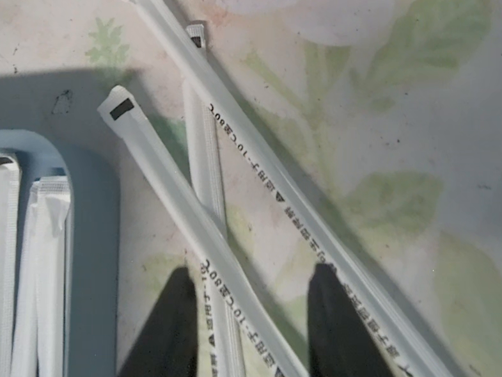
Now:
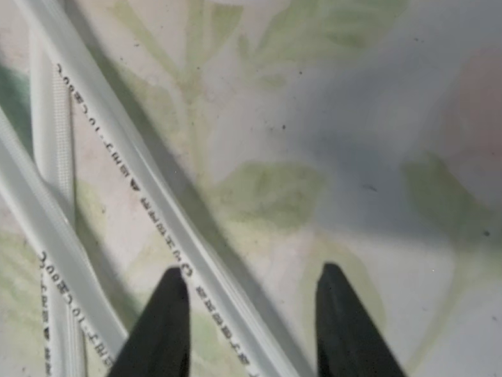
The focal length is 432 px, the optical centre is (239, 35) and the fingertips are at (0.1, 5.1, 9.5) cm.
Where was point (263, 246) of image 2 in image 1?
[394, 249]
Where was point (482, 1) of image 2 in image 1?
out of view
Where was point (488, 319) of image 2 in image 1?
out of view
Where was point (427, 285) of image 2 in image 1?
out of view
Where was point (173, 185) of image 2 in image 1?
[310, 198]
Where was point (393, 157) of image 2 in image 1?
[501, 158]
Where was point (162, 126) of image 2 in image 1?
[294, 150]
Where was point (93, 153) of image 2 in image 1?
[238, 178]
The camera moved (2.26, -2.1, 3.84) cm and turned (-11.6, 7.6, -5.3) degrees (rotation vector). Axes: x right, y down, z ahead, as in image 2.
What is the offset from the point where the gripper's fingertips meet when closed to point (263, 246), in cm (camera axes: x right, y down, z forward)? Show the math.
Same point in image 1: (394, 249)
Lens distortion: small
Corrected for the turn = (394, 249) rotated by (11.6, -7.6, 5.3) degrees = (309, 153)
Parallax in y = 153 - 246 = -93 px
Pixels from centre = 153 - 35 = 118 px
Depth = (focal length · move down - pixels from centre · move ahead) / parallax = (432 · (-2.1) - 118 · 3.84) / (-93) = (-907.2 - 453.12) / (-93) = -1360.32 / (-93) = 14.6 cm
Right of the camera ≈ 0.8 cm
Down from the camera ≈ 6.6 cm
Offset = (right, down, depth) - fingertips = (0.8, 6.6, 14.6) - (0.1, 5.1, 9.5) = (0.7, 1.5, 5.1) cm
Between the fingers? no
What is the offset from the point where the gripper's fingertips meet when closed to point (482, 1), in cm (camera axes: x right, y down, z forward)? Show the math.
Same point in image 1: out of view, so can't triangulate
Depth ≈ 13.8 cm
Right of the camera = (x - centre x) · depth / focal length = (482 - 239) · 13.8 / 432 = 7.8 cm
Down from the camera = (y - centre y) · depth / focal length = (1 - 35) · 13.8 / 432 = -1.1 cm
Offset = (right, down, depth) - fingertips = (7.8, -1.1, 13.8) - (0.1, 5.1, 9.5) = (7.7, -6.2, 4.3) cm
Between the fingers? no
